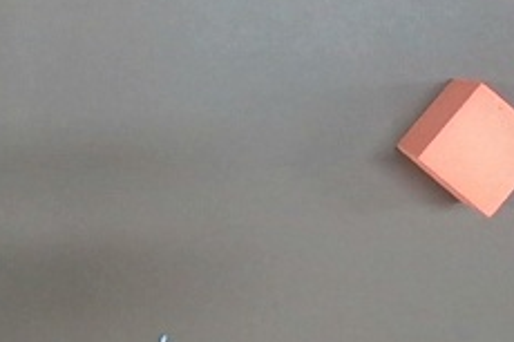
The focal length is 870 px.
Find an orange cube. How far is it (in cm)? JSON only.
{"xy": [474, 146], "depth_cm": 53.0}
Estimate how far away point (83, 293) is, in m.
0.59
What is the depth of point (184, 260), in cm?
59.3
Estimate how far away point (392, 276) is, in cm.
59.5
